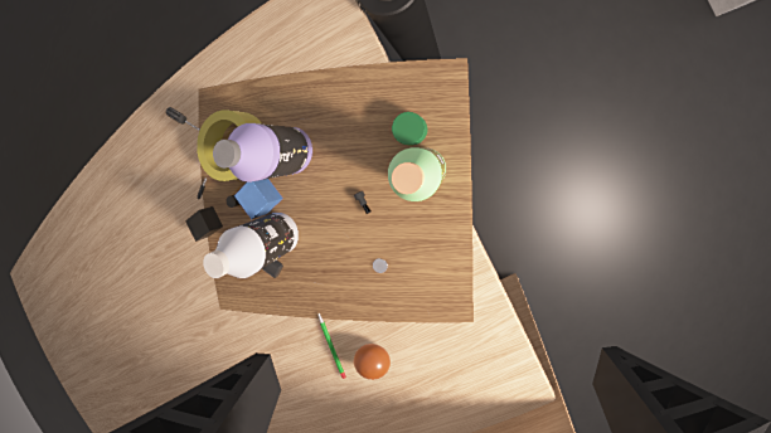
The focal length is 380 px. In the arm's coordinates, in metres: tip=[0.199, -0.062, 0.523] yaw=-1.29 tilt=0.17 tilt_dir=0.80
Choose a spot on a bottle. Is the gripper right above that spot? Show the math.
Bottle: pixel (413, 175)
Where the gripper would land: (459, 191)
Error right in the picture: about -0.042 m
Error up in the picture: about 0.035 m
Picture right, in the arm's axes = (cos(yaw), sin(yaw)) = (cos(-1.29), sin(-1.29)) = (0.277, -0.961)
Picture up, in the arm's axes = (-sin(yaw), cos(yaw)) = (0.961, 0.277)
Move = error right * picture right + error up * picture up = -0.042 * (0.277, -0.961) + 0.035 * (0.961, 0.277) = (0.022, 0.050) m
Target = tip + move = (0.199, -0.062) + (0.022, 0.050) = (0.221, -0.012) m
Length of the move = sqrt(0.022^2 + 0.050^2) = 0.055 m
Lined up (within 0.02 m)? 0.055 >= 0.02, so no
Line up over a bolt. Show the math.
Bolt: pixel (362, 200)
Where the gripper would land: (459, 191)
Error right in the picture: about -0.135 m
Error up in the picture: about -0.010 m
Picture right, in the arm's axes = (cos(yaw), sin(yaw)) = (cos(-1.29), sin(-1.29)) = (0.277, -0.961)
Picture up, in the arm's axes = (-sin(yaw), cos(yaw)) = (0.961, 0.277)
Move = error right * picture right + error up * picture up = -0.135 * (0.277, -0.961) + (-0.010) * (0.961, 0.277) = (-0.047, 0.127) m
Target = tip + move = (0.199, -0.062) + (-0.047, 0.127) = (0.152, 0.065) m
Length of the move = sqrt((-0.047)^2 + 0.127^2) = 0.135 m
Lined up to begin with (within 0.02 m)? 0.135 >= 0.02, so no
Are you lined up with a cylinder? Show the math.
Cylinder: pixel (410, 129)
Where the gripper would land: (459, 191)
Error right in the picture: about -0.063 m
Error up in the picture: about 0.086 m
Picture right, in the arm's axes = (cos(yaw), sin(yaw)) = (cos(-1.29), sin(-1.29)) = (0.277, -0.961)
Picture up, in the arm's axes = (-sin(yaw), cos(yaw)) = (0.961, 0.277)
Move = error right * picture right + error up * picture up = -0.063 * (0.277, -0.961) + 0.086 * (0.961, 0.277) = (0.065, 0.084) m
Target = tip + move = (0.199, -0.062) + (0.065, 0.084) = (0.264, 0.022) m
Length of the move = sqrt(0.065^2 + 0.084^2) = 0.106 m
Lined up (within 0.02 m)? 0.106 >= 0.02, so no
